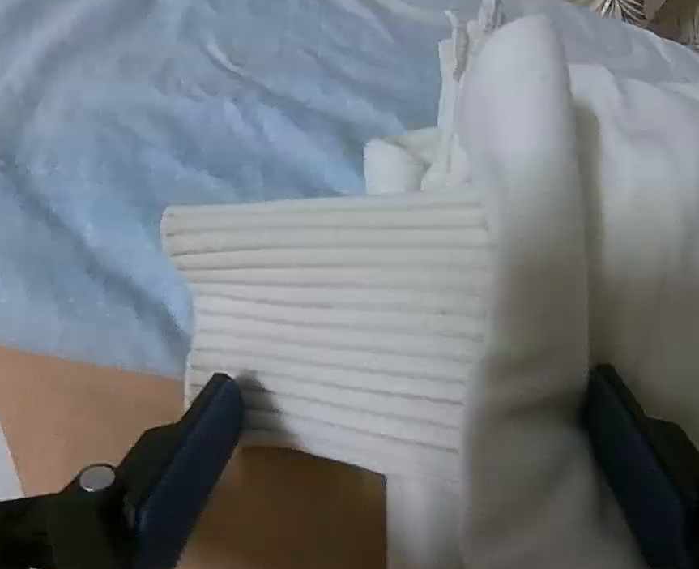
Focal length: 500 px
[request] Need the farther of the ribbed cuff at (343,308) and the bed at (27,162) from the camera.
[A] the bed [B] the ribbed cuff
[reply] [A]
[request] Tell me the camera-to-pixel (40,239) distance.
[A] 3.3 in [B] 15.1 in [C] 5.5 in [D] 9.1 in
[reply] [C]
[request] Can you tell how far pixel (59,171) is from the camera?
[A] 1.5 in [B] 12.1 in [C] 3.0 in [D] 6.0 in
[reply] [D]
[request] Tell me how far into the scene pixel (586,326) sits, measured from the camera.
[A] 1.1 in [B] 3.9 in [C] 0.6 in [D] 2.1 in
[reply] [B]
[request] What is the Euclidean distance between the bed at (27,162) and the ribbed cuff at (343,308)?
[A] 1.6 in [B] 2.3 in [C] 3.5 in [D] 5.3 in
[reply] [D]
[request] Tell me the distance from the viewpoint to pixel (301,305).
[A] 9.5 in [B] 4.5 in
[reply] [B]
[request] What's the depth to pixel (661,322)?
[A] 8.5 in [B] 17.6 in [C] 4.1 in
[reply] [C]
